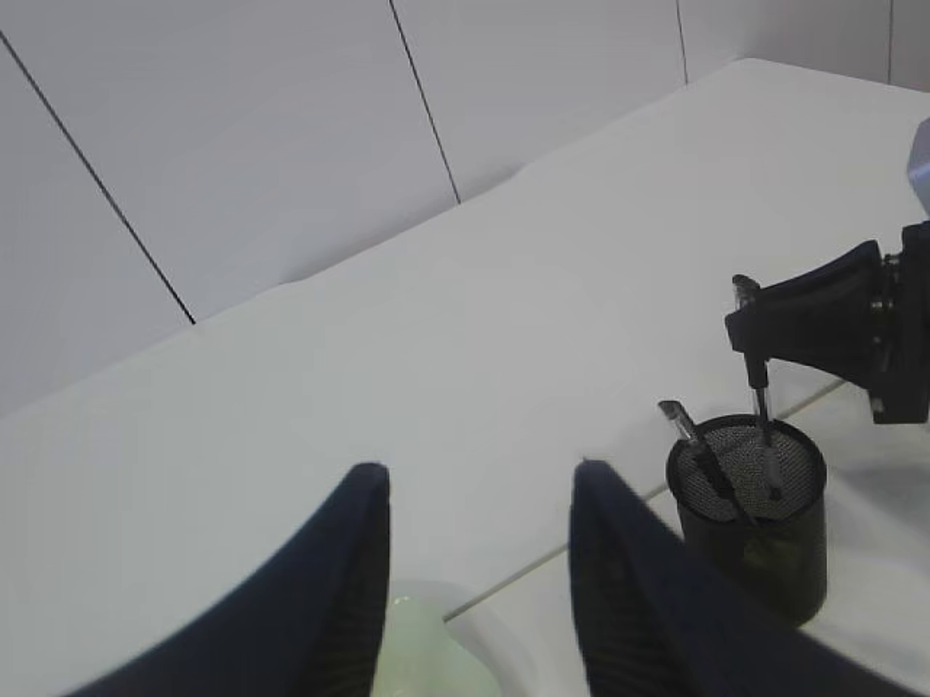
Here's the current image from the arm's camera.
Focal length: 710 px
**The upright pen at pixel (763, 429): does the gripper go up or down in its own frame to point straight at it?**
down

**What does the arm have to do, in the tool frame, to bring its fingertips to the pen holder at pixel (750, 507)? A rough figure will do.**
right: 17 centimetres, down: 18 centimetres, forward: 26 centimetres

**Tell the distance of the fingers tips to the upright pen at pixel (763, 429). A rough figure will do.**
roughly 35 centimetres

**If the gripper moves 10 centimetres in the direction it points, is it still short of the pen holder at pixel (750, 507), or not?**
yes

